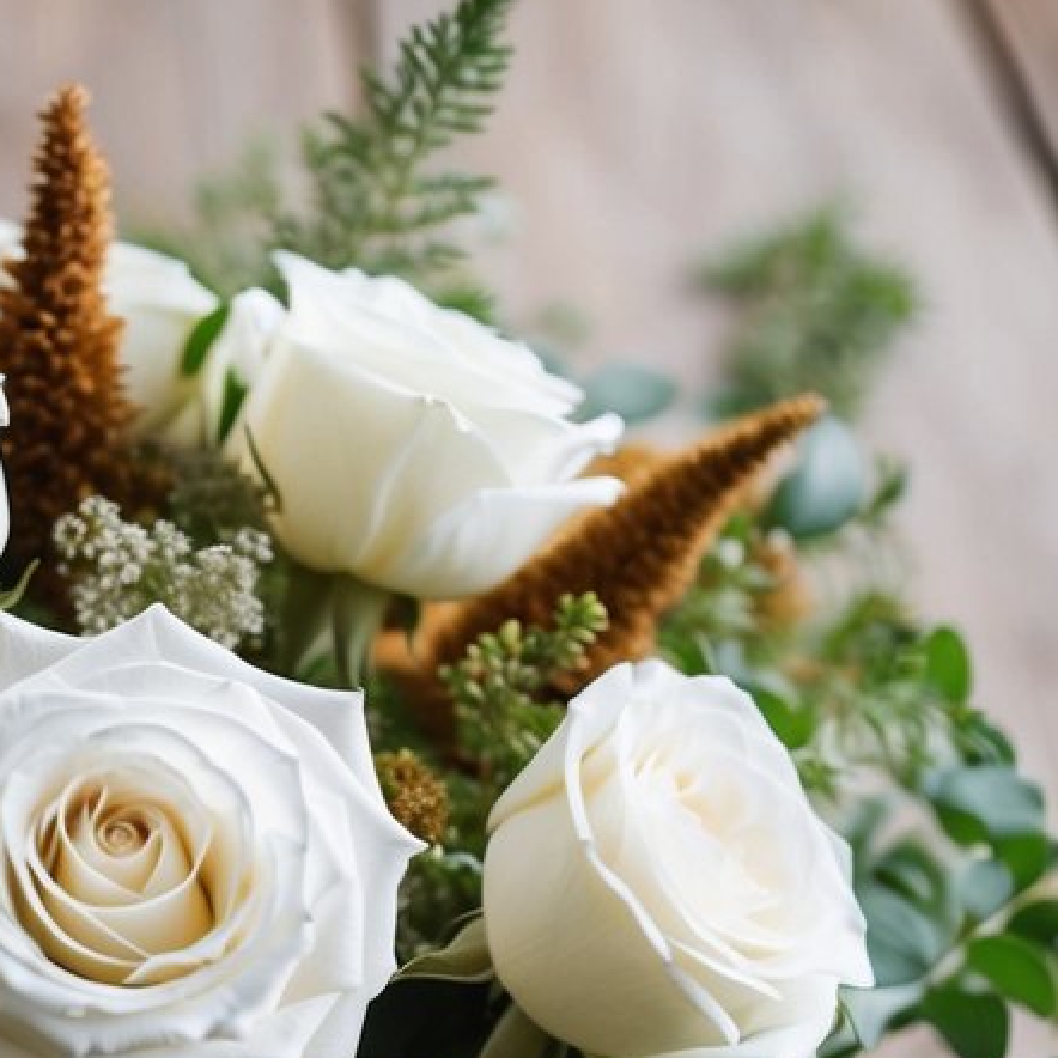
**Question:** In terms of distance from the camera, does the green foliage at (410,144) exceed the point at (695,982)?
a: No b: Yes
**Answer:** b

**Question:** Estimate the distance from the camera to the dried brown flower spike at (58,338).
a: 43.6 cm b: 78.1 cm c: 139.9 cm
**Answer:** b

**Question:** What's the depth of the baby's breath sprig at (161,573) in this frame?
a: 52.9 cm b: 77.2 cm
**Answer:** b

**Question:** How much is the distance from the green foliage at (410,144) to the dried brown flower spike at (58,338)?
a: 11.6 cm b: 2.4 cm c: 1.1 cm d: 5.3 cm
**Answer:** a

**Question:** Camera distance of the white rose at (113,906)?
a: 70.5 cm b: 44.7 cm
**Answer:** a

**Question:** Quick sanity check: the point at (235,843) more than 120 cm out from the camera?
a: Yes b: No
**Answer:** b

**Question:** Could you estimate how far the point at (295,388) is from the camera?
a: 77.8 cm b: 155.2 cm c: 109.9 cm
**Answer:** a

